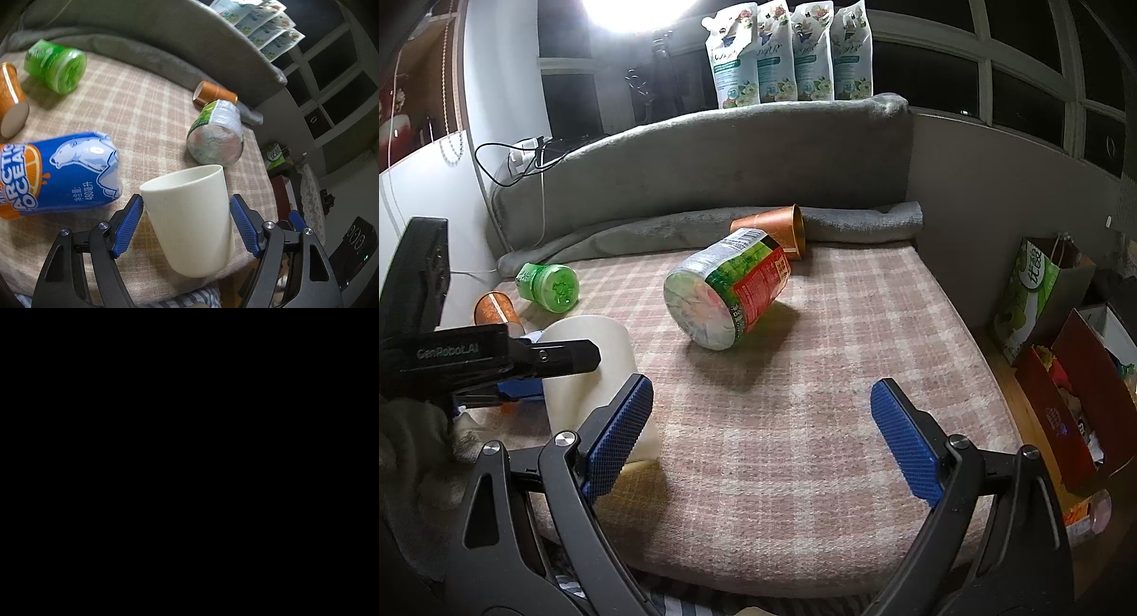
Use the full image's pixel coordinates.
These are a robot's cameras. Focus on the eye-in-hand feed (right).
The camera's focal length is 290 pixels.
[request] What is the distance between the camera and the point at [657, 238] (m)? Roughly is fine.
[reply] 0.42
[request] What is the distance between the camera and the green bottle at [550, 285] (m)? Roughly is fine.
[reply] 0.31
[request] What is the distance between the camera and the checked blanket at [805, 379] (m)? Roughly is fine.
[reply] 0.22
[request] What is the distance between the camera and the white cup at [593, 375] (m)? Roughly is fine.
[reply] 0.14
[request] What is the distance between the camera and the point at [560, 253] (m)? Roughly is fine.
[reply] 0.45
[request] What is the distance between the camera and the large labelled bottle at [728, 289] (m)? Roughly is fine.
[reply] 0.21
